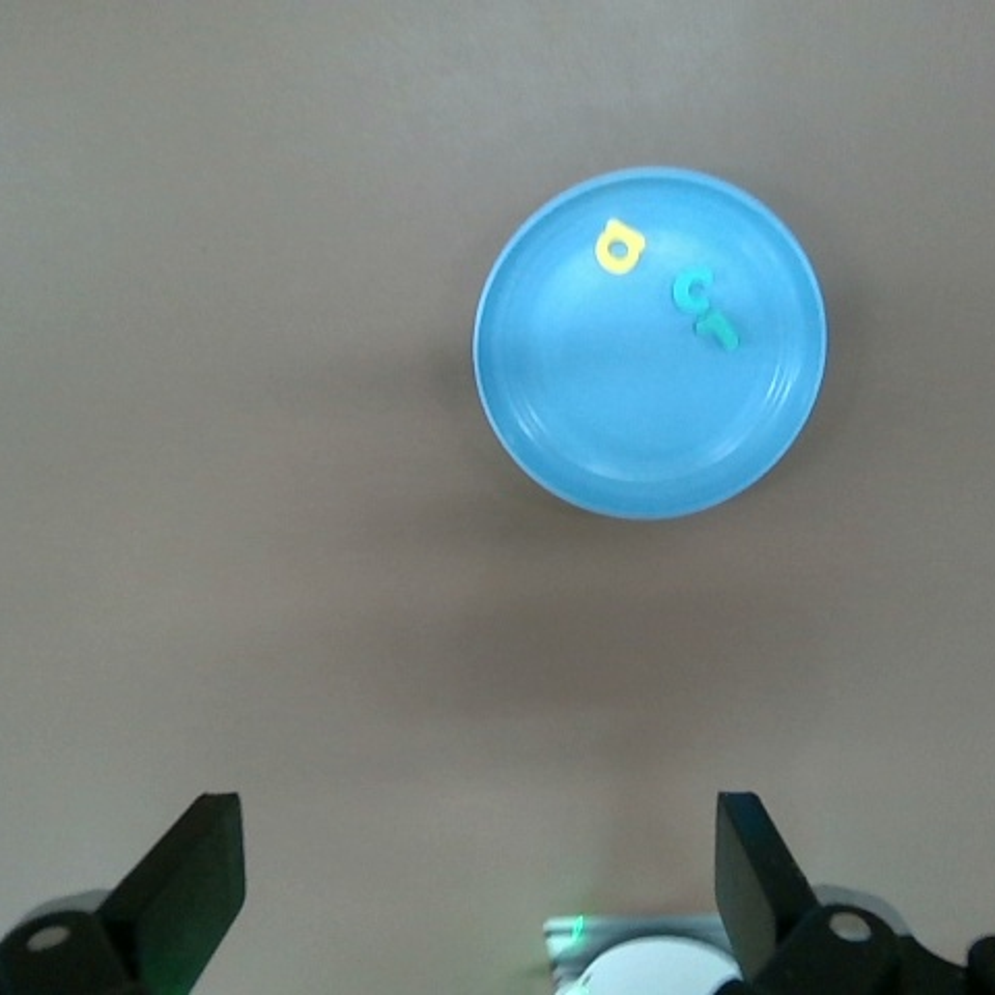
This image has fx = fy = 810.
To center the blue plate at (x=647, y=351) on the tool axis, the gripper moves 7.7 centimetres to the right and 12.6 centimetres up.
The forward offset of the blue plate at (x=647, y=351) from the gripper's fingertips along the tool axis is 31.8 centimetres.
